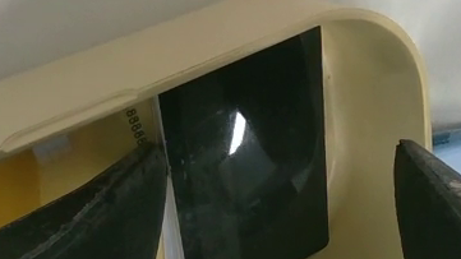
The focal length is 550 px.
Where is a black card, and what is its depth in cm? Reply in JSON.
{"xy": [241, 116], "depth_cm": 15.2}
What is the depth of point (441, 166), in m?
0.123
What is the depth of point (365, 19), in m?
0.138
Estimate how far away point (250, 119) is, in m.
0.153
